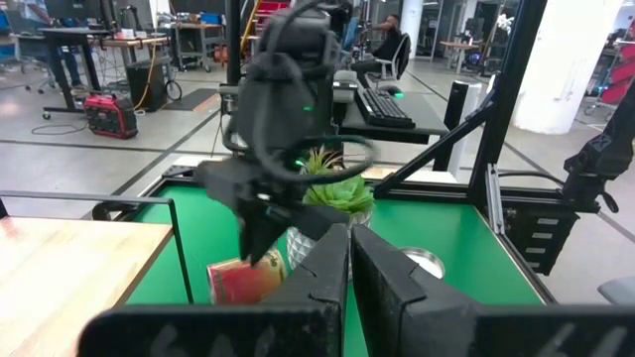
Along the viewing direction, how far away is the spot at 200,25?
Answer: Its depth is about 497.2 centimeters.
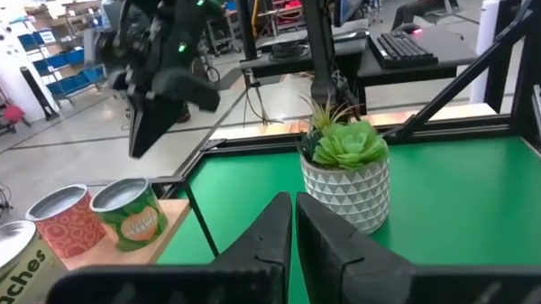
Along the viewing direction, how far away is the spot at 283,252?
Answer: Its depth is about 6.3 centimeters.
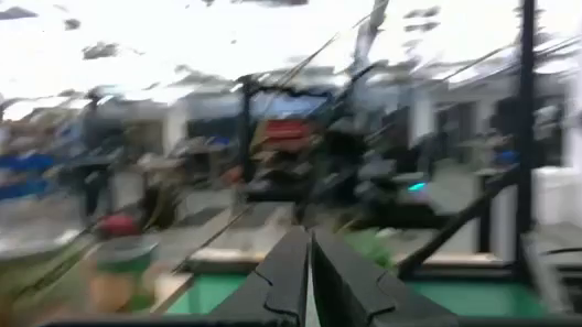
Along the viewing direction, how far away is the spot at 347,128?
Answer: Its depth is about 52.5 centimeters.
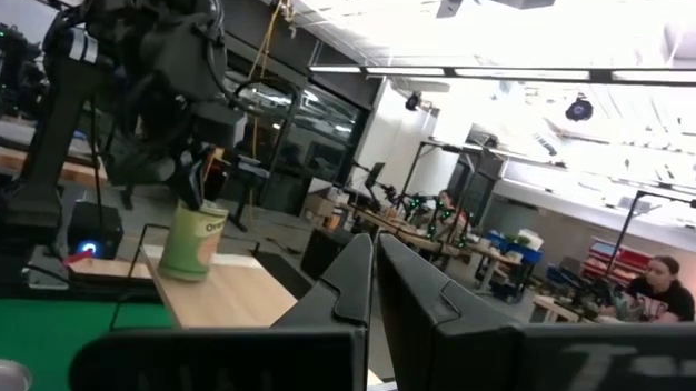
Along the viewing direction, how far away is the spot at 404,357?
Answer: Its depth is about 7.8 centimeters.
